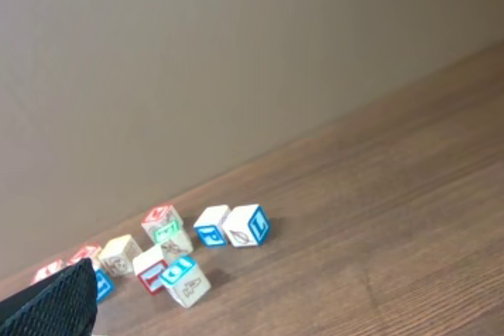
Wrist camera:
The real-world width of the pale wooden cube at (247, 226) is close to five centimetres.
